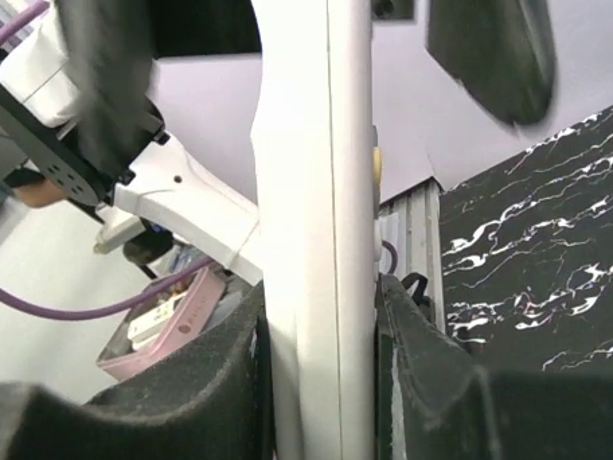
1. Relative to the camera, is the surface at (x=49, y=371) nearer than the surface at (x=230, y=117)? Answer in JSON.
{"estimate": false}
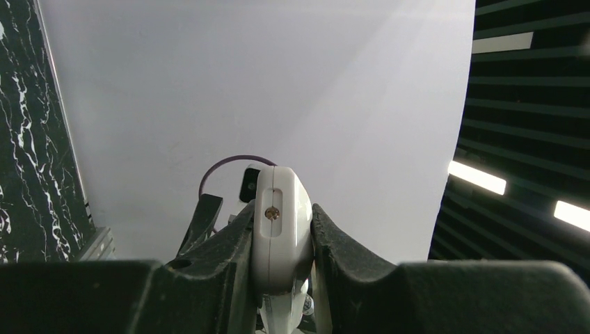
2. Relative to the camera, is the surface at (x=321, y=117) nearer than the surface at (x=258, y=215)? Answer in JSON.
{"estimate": false}
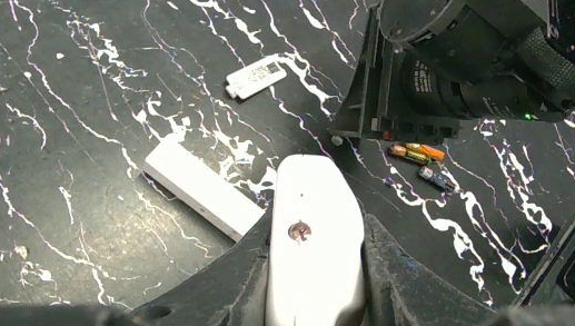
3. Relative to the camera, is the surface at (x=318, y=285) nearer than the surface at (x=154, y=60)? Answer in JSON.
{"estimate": true}
